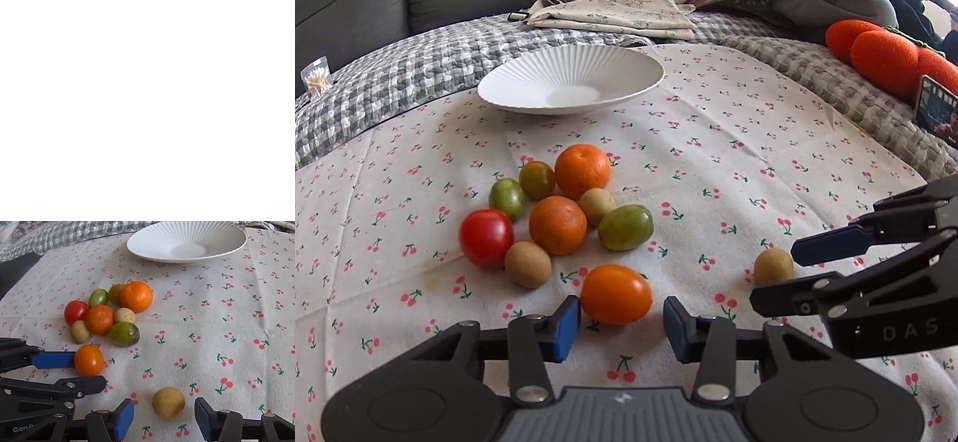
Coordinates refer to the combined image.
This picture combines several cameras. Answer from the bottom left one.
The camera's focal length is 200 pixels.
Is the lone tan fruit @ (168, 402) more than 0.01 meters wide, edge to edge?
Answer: Yes.
